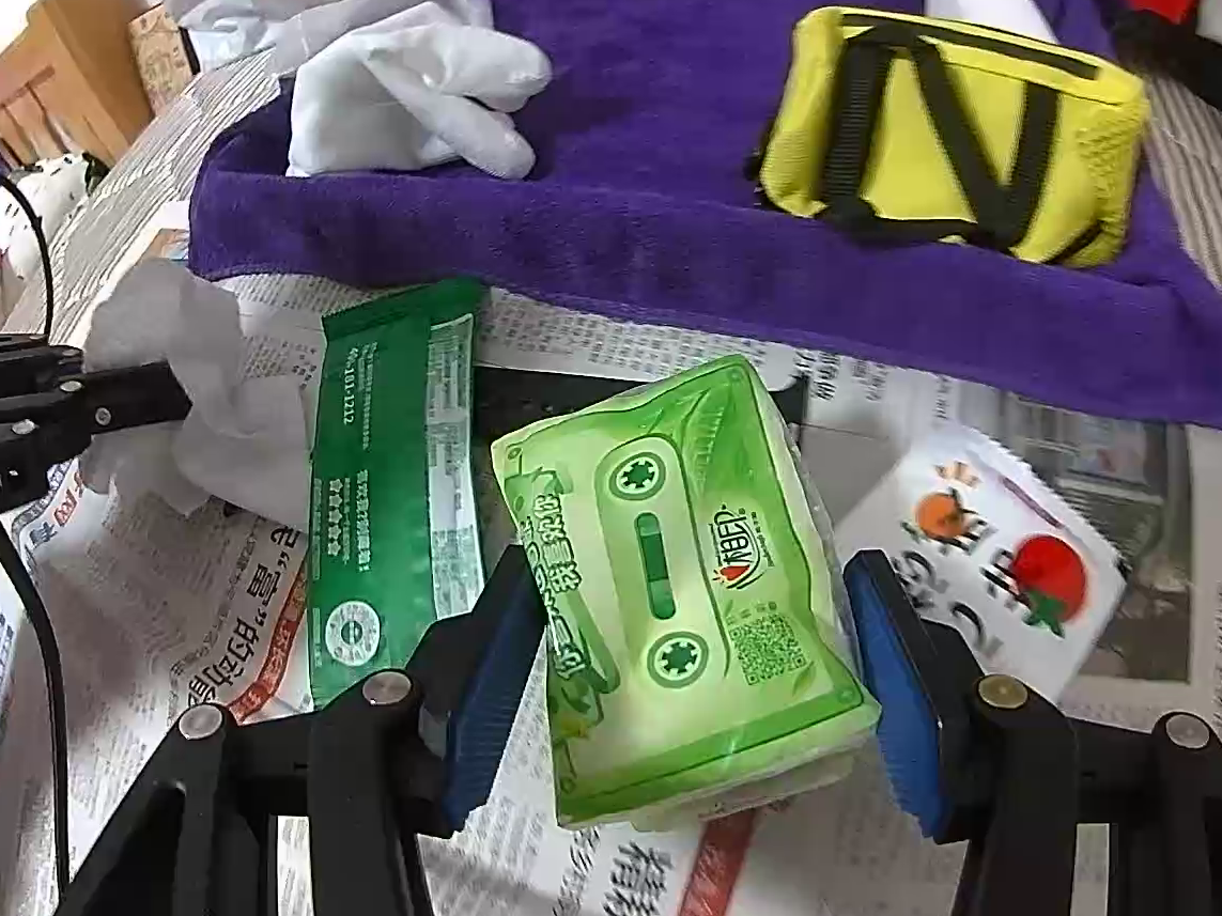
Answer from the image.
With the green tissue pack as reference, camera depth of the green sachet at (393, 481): farther.
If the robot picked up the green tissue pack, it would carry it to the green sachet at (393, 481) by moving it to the left in the frame.
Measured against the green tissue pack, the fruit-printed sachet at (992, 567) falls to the right in the image.
